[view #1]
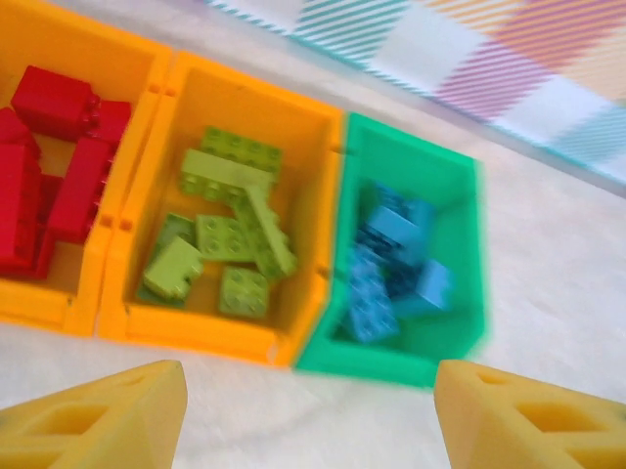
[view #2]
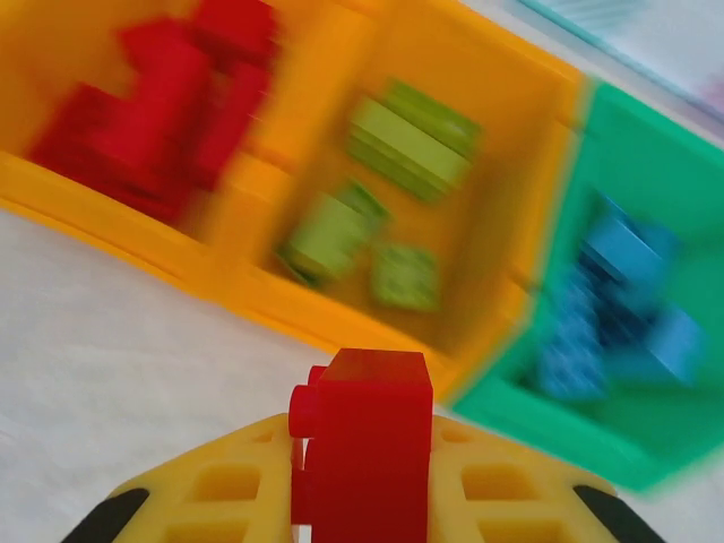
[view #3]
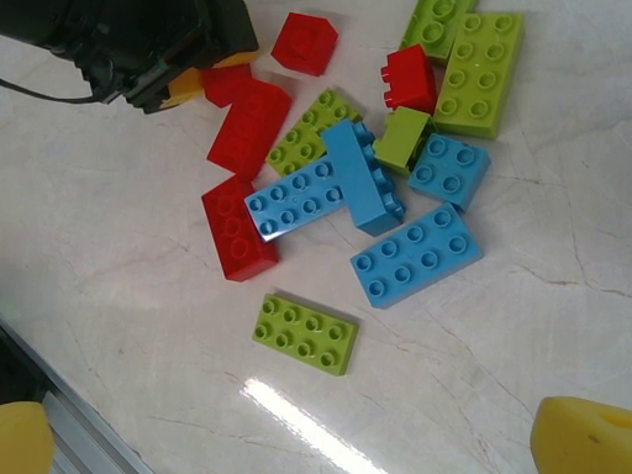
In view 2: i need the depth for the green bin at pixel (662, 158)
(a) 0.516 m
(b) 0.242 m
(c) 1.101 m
b
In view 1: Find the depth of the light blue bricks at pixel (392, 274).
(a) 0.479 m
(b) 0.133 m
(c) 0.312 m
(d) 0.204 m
c
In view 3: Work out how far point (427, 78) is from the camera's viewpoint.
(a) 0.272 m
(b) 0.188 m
a
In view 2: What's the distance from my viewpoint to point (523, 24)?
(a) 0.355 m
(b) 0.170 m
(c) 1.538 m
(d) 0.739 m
a
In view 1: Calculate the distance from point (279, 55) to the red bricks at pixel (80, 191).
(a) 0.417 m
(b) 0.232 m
b
